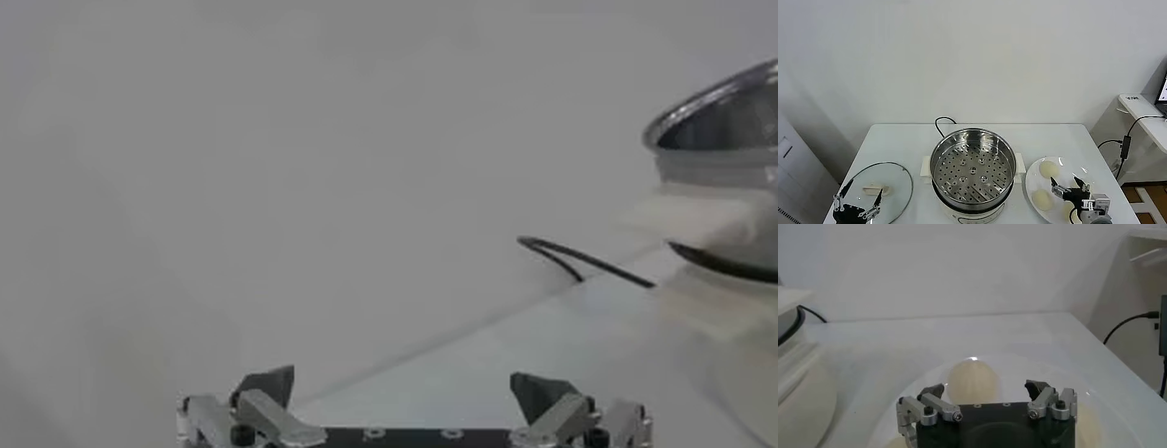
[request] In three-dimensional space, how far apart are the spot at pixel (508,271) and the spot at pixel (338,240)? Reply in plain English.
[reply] Roughly 22.2 cm in a straight line.
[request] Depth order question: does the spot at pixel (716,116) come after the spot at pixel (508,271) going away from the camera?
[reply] no
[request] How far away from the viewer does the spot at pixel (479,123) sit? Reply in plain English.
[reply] It's about 65.0 cm away.
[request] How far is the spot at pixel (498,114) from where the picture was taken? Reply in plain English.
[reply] 65.3 cm, roughly.
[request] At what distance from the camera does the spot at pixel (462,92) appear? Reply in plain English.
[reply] Maybe 63.9 cm.
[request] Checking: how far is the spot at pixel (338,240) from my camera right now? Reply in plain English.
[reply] 63.9 cm.
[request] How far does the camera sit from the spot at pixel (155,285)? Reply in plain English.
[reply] About 60.3 cm.
